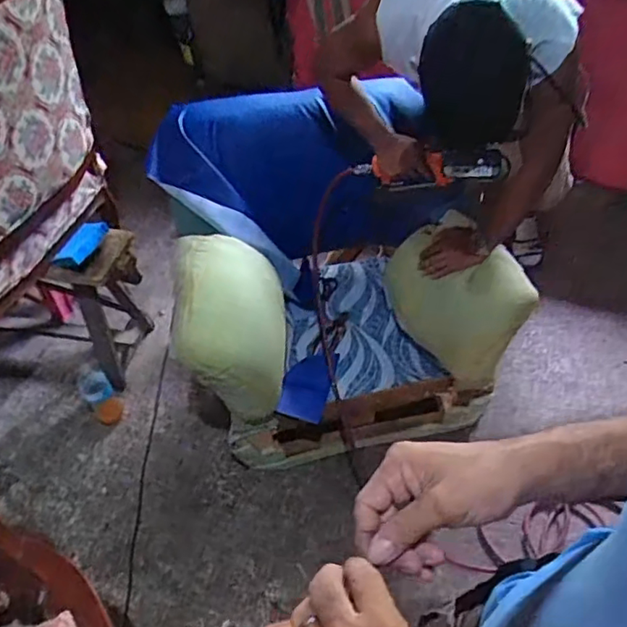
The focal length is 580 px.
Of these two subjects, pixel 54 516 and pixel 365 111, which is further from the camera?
pixel 54 516

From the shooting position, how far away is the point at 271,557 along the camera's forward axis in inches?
58.86

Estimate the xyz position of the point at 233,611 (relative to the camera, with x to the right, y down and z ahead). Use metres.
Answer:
(-0.194, 0.723, 1.410)

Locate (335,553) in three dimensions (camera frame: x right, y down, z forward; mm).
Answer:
(58, 626, 1514)

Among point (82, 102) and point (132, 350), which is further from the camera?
point (132, 350)

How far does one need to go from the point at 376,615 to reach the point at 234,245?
121.4 cm

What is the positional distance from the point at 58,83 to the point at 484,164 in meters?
1.022

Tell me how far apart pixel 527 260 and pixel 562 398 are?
519 mm

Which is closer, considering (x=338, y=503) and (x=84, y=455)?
(x=338, y=503)

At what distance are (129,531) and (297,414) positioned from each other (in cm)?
58.6

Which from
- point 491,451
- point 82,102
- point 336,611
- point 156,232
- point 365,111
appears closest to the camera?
point 336,611

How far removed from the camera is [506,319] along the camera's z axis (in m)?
1.336

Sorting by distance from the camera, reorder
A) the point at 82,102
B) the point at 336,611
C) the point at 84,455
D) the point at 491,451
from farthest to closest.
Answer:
the point at 84,455, the point at 82,102, the point at 491,451, the point at 336,611

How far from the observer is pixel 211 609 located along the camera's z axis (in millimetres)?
1408

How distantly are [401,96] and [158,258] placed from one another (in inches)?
45.95

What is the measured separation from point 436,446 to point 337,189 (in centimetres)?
114.3

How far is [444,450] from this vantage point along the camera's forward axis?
0.417 metres

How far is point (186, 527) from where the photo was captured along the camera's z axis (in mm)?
1538

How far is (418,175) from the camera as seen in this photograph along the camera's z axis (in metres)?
1.396

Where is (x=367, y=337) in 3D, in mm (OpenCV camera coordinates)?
(150, 66, 1619)

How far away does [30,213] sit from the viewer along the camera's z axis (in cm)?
137.4

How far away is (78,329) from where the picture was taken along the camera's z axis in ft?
6.339

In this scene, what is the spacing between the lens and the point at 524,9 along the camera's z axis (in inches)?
39.24
